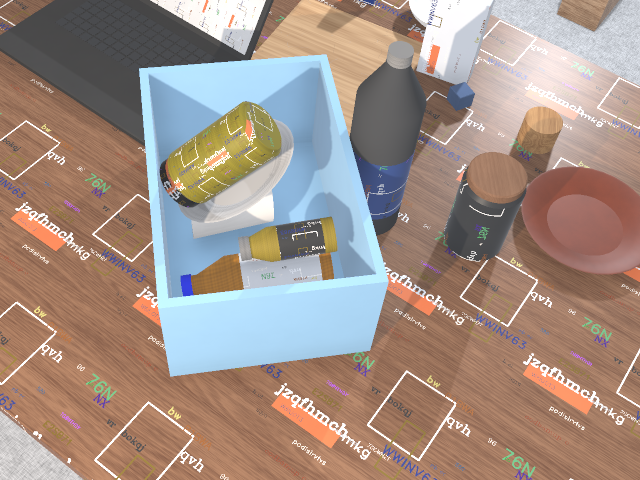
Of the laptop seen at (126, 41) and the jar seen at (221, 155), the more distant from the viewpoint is the laptop.
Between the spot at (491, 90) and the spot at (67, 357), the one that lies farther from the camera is the spot at (491, 90).
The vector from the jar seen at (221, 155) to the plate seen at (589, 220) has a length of 58 cm.
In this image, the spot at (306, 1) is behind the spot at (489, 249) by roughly 33 cm.
